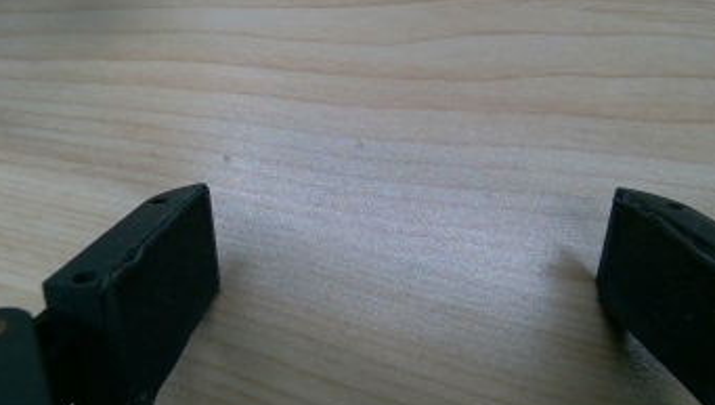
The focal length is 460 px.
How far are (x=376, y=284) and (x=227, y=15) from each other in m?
0.093

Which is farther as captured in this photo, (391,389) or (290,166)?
(290,166)

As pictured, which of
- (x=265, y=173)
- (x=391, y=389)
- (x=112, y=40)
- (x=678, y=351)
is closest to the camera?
(x=678, y=351)

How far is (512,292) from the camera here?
0.321 ft

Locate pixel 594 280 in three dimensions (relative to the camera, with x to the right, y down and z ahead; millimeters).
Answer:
(52, 17, 99)

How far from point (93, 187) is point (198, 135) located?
0.028m

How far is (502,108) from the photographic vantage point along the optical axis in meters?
0.119

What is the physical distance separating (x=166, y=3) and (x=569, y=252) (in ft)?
0.438

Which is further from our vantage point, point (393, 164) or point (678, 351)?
point (393, 164)

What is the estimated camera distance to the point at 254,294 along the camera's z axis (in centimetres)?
9.9

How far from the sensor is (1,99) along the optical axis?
0.407 ft

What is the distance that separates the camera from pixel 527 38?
130 mm

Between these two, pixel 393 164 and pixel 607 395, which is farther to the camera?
pixel 393 164

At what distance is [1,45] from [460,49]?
13.3 centimetres

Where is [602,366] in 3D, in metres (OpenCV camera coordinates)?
(0.049, 0.033, 0.091)

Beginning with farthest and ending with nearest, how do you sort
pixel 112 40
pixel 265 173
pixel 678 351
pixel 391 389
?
pixel 112 40 → pixel 265 173 → pixel 391 389 → pixel 678 351

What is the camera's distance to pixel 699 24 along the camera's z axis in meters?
0.131

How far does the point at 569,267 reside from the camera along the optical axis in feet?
0.328

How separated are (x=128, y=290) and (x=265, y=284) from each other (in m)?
0.037

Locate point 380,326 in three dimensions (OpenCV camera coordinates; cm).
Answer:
(0.5, 2.6, 9.5)

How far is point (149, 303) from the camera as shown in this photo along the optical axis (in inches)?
2.78

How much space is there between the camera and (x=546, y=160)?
0.367ft

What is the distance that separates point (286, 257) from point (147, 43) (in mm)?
79
